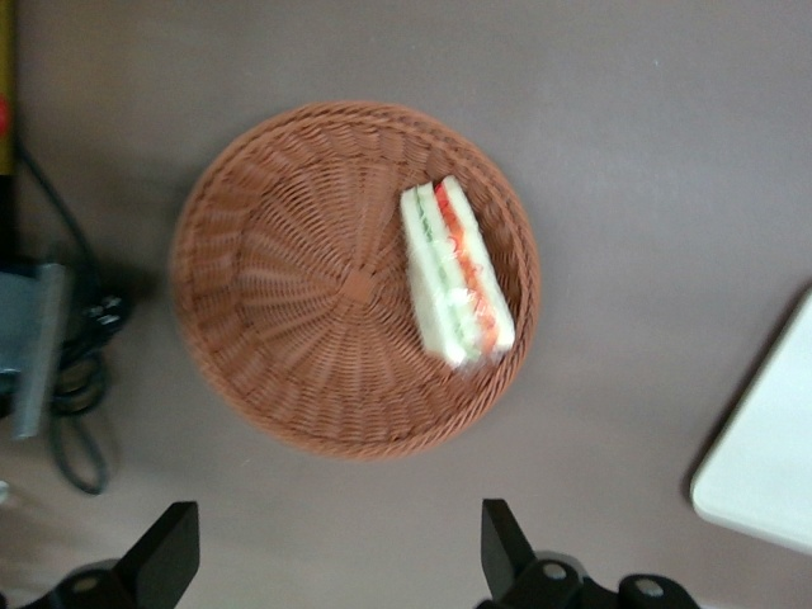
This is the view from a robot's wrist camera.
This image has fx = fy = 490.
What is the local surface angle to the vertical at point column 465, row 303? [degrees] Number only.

53

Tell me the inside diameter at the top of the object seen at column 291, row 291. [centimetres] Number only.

27

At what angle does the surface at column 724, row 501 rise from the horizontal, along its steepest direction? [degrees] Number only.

1

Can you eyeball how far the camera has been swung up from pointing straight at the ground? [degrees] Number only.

16

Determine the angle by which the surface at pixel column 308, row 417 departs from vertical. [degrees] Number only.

36

